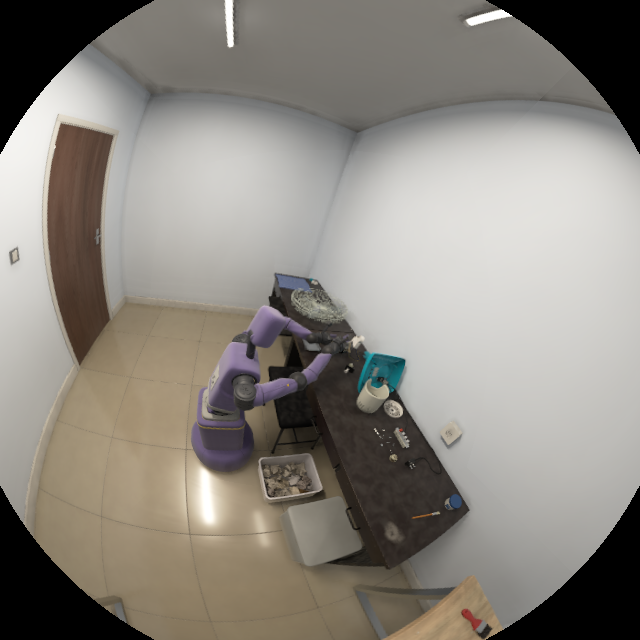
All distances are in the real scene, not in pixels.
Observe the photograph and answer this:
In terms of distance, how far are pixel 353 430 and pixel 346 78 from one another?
7.170 ft

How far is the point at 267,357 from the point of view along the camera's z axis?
220.3 centimetres

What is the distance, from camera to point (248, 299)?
8.730 feet

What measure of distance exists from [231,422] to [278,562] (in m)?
0.932

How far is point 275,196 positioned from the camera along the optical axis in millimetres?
2069

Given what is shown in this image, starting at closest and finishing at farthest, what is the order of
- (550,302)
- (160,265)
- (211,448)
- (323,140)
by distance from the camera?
(550,302), (211,448), (323,140), (160,265)

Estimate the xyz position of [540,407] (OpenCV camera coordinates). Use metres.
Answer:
(0.797, 0.316, 0.444)

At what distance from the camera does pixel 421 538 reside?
0.443 meters

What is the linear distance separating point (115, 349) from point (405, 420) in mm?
2516

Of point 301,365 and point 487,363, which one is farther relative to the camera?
point 301,365

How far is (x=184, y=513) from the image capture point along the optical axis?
28.54 inches

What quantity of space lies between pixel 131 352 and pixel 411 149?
2.947 m

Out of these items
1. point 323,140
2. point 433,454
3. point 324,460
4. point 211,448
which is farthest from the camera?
point 323,140

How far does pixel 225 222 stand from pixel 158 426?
2.062 metres

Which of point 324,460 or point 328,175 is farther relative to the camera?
point 328,175

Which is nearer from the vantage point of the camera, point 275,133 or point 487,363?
point 487,363

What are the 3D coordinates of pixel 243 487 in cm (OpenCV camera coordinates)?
(-48.8, 106.9, 103.6)

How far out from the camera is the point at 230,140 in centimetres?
155.7

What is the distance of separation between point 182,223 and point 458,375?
272.1cm

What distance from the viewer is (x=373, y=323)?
57.69 inches

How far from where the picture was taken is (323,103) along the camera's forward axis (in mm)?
1302

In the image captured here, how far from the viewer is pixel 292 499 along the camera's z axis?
105.4 centimetres

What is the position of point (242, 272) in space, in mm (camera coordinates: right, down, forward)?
(-927, -568, 2442)
